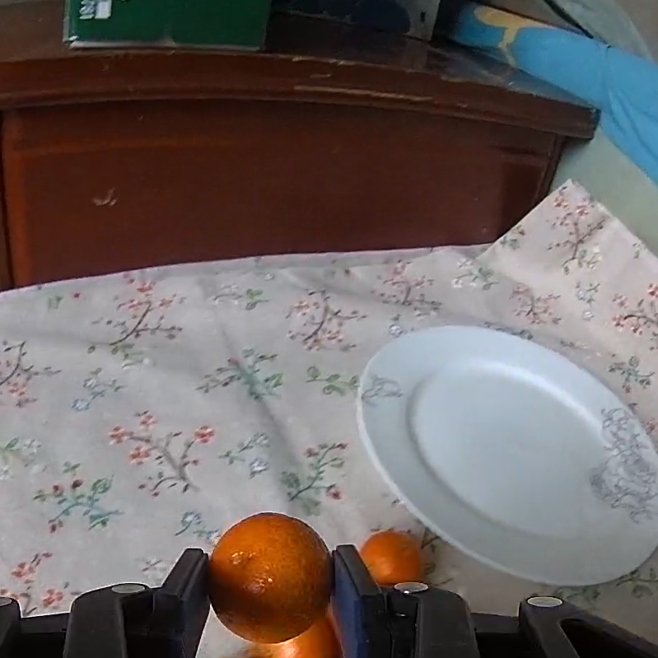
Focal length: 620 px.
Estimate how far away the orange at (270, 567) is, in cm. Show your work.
Actual span: about 3.1 cm
Edges: (270, 513), (270, 643)
Span in the image = 643 - 513 = 130 px
Depth = focal length * actual span / span in the image = 620 * 3.1 / 130 = 14.8 cm
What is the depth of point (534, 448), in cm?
35.0
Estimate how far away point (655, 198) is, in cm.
40.0
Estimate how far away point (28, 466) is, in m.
0.293
